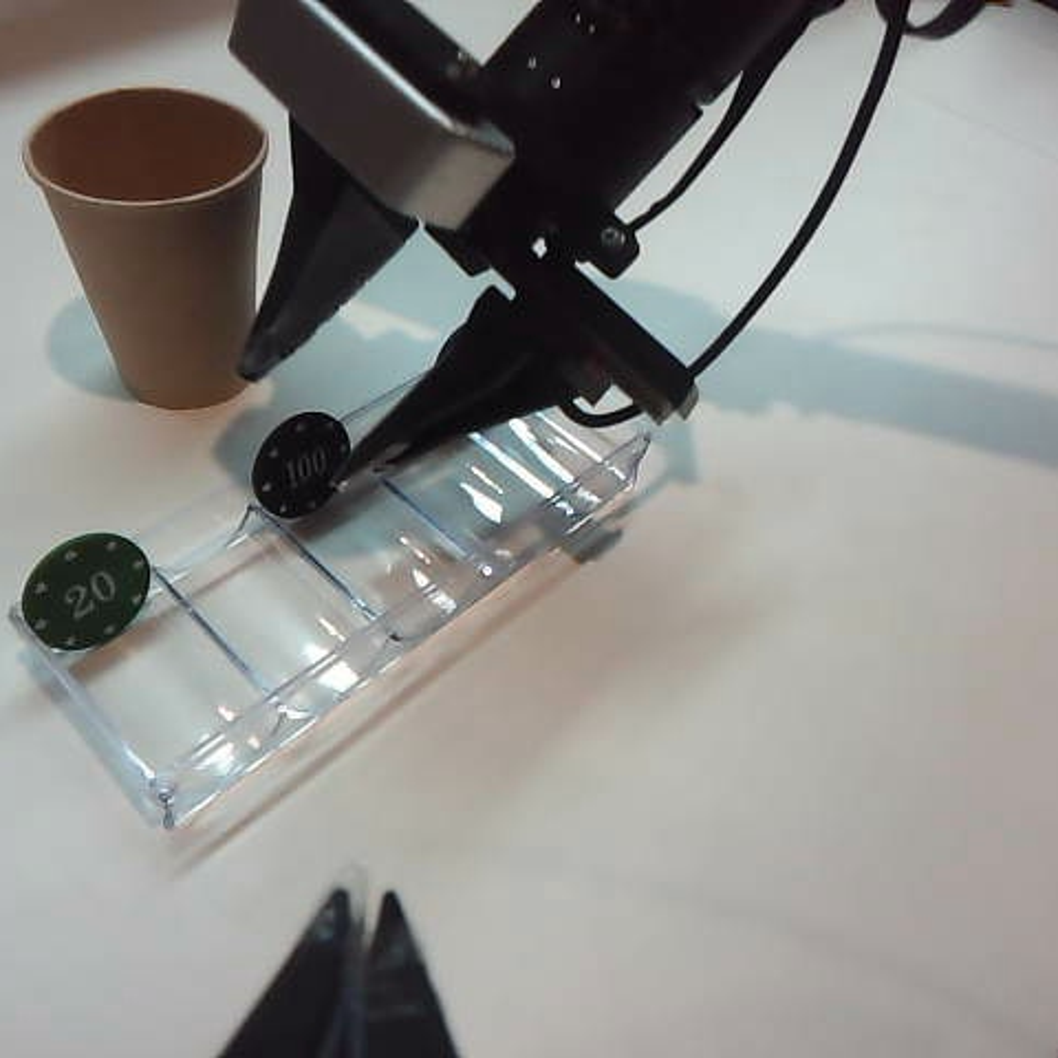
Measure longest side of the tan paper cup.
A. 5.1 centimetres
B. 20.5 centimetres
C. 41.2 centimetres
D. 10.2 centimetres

D.

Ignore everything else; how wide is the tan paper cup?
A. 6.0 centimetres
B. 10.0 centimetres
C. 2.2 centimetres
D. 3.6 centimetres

A.

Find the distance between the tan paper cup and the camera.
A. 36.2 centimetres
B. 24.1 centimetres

A.

